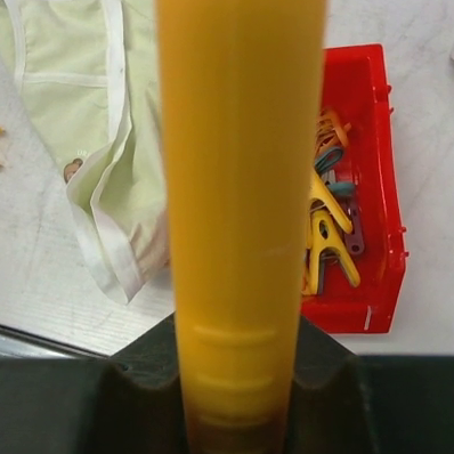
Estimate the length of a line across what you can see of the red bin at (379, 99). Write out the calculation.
Physical size ≈ 18.3 cm
Edge pixels: (350, 333), (376, 43)
Size in the image = √((376 − 350)² + (333 − 43)²) = 291 px
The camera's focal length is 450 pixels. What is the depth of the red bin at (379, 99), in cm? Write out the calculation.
Distance from the camera = focal length × physical size ÷ size in the image = 450 × 18.3 ÷ 291 = 28.3 cm
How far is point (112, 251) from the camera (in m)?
0.276
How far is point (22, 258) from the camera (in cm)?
35.3
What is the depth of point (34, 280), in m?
0.350
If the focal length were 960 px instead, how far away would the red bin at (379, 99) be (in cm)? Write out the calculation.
Distance from the camera = focal length × physical size ÷ size in the image = 960 × 18.3 ÷ 291 = 60.4 cm
